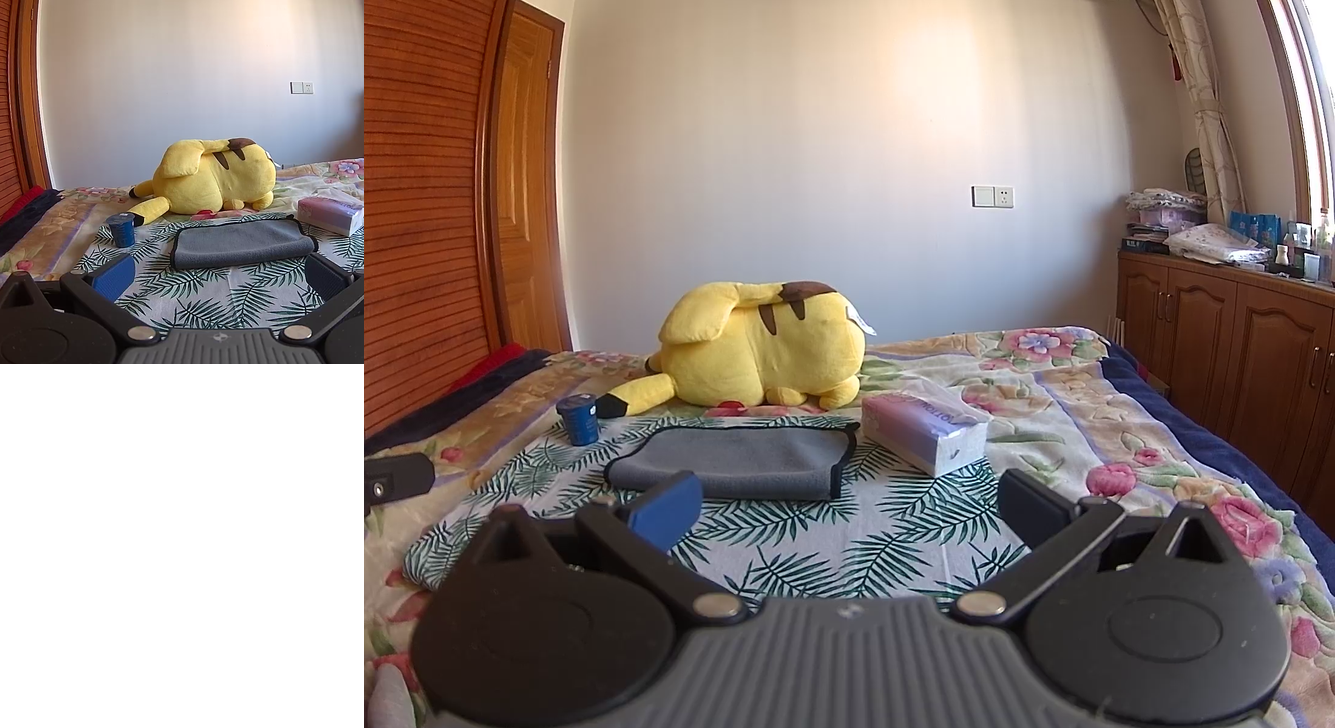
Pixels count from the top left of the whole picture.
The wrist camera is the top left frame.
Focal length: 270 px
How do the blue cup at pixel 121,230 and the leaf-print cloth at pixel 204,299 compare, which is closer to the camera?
Looks like the leaf-print cloth.
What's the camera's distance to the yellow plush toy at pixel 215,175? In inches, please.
Estimated at 31.2 inches.
